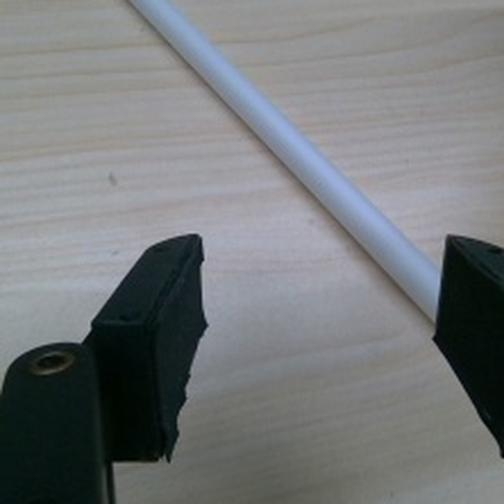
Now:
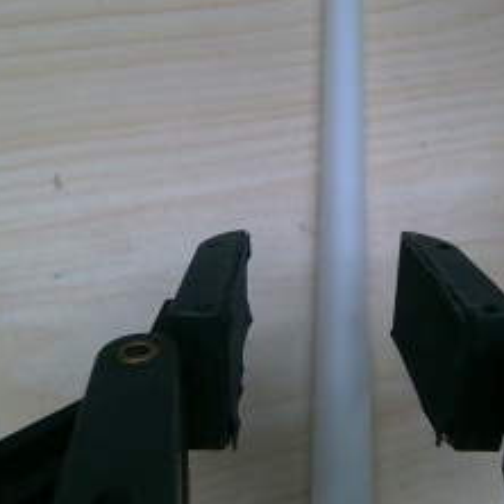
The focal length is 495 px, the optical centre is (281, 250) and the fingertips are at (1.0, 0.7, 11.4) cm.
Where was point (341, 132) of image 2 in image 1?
[343, 149]
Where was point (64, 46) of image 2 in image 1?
[114, 69]
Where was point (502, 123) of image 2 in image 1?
[470, 147]
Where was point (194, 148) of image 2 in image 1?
[223, 156]
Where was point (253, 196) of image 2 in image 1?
[271, 196]
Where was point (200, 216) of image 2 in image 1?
[230, 210]
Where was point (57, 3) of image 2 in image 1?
[106, 33]
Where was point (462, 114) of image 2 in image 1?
[438, 139]
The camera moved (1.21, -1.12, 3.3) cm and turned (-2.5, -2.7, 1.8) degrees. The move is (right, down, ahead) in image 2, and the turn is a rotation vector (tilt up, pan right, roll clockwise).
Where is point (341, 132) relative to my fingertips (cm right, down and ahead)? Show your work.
Same point in image 1: (343, 149)
Lens distortion: small
Without the rotation = (343, 149) rotated by (2.5, 2.7, -1.8) degrees = (364, 123)
Parallax in x = 364 - 341 = 23 px
Pixels from centre = 364 - 281 = 83 px
Depth = (focal length × move right - pixels from centre × move ahead) / parallax = (495 × 1.21 - 83 × 3.3) / 23 = (598.95 - 273.9) / 23 = 325.05 / 23 = 14.1 cm
Right of the camera = (x - centre x) × depth / focal length = (341 - 281) × 14.1 / 495 = 1.7 cm
Down from the camera = (y - centre y) × depth / focal length = (132 - 250) × 14.1 / 495 = -3.4 cm
From the fingertips = (right, down, depth) - fingertips = (1.7, -3.4, 14.1) - (1.0, 0.7, 11.4) = (0.7, -4.1, 2.7) cm
Between the fingers? no
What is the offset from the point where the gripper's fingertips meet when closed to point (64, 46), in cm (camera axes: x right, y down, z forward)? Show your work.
Same point in image 1: (114, 69)
Lens distortion: small
Without the rotation = (114, 69) rotated by (2.5, 2.7, -1.8) degrees = (131, 52)
Parallax in x = 131 - 64 = 67 px
Pixels from centre = 131 - 281 = -150 px
Depth = (focal length × move right - pixels from centre × move ahead) / parallax = (495 × 1.21 - (-150) × 3.3) / 67 = (598.95 - (-495)) / 67 = 1093.95 / 67 = 16.3 cm
Right of the camera = (x - centre x) × depth / focal length = (64 - 281) × 16.3 / 495 = -7.1 cm
Down from the camera = (y - centre y) × depth / focal length = (46 - 250) × 16.3 / 495 = -6.7 cm
From the fingertips = (right, down, depth) - fingertips = (-7.1, -6.7, 16.3) - (1.0, 0.7, 11.4) = (-8.1, -7.4, 4.9) cm
Between the fingers? no
